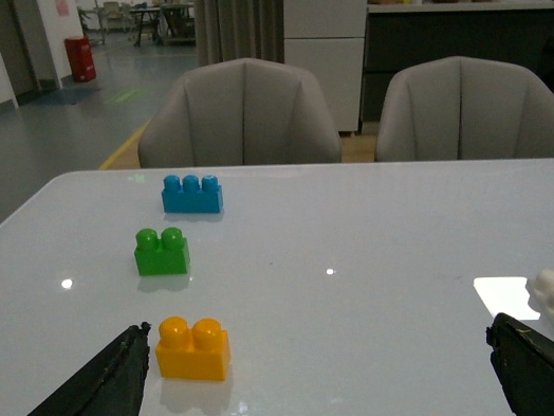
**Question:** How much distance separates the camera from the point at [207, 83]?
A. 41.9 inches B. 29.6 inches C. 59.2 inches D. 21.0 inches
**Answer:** A

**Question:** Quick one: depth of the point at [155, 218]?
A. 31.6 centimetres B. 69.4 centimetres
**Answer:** B

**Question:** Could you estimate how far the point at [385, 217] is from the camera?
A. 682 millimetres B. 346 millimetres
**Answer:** A

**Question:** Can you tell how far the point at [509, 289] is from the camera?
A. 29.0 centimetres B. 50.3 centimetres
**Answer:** B

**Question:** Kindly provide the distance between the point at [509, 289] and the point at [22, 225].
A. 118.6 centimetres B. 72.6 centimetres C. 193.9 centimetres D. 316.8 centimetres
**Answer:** B

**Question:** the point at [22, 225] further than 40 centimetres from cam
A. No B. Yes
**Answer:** B

